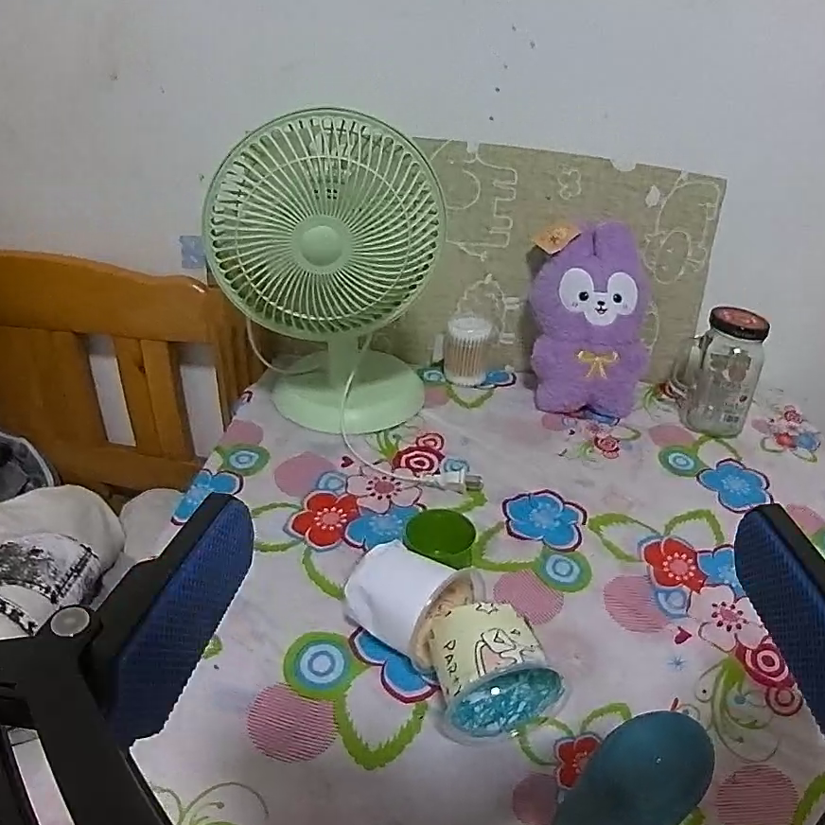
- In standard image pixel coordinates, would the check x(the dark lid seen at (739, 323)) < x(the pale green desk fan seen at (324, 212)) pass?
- no
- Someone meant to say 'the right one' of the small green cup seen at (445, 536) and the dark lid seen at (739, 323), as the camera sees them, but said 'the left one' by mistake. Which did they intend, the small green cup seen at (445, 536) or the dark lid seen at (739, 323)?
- the dark lid
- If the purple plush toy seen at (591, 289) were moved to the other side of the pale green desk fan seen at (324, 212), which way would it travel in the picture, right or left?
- left
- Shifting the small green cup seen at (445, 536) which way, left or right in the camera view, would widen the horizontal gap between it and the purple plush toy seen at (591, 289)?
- left
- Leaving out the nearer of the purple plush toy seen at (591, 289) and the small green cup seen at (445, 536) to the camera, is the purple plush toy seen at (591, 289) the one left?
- yes
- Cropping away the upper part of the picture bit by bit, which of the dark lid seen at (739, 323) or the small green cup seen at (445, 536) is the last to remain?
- the small green cup
